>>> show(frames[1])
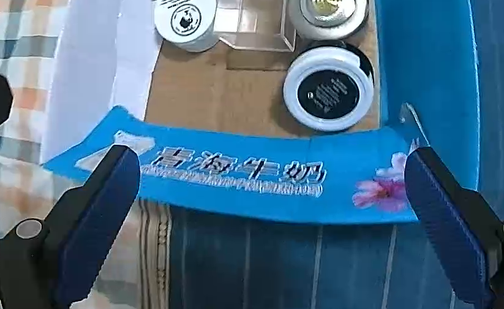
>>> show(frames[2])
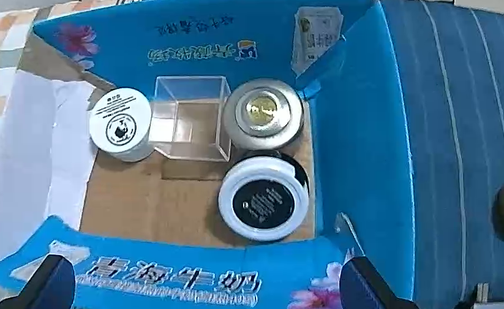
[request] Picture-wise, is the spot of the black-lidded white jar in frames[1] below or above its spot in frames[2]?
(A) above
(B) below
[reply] A
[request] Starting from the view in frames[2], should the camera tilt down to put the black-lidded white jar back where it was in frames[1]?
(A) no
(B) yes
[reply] B
